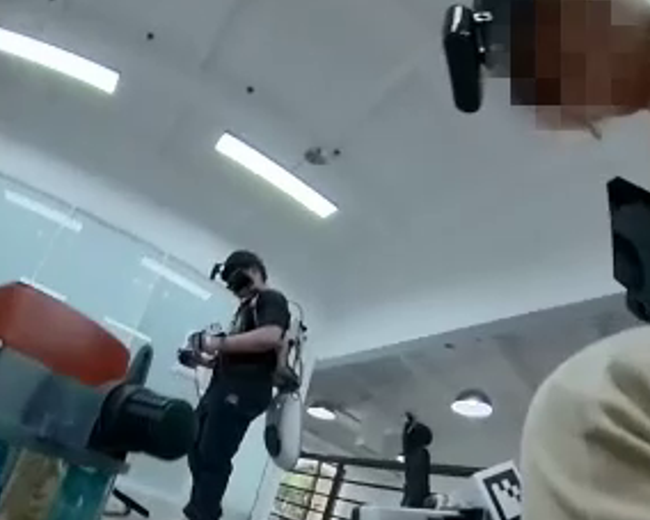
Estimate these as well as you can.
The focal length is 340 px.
The range from the camera to pixel [369, 431] is 700 cm.
Between pixel [259, 365] and pixel [124, 161], the greater distance from the camera belongs to pixel [124, 161].
Pixel [259, 365] and pixel [124, 161] sit about 330 cm from each other.
From the lens, pixel [355, 273] is about 502 cm away.
Along the camera's viewing axis, pixel [410, 479] is 207 cm out.
Pixel [138, 188] appears at a camera distance of 370 cm.
The distance from the camera to pixel [147, 298] is 324 cm.
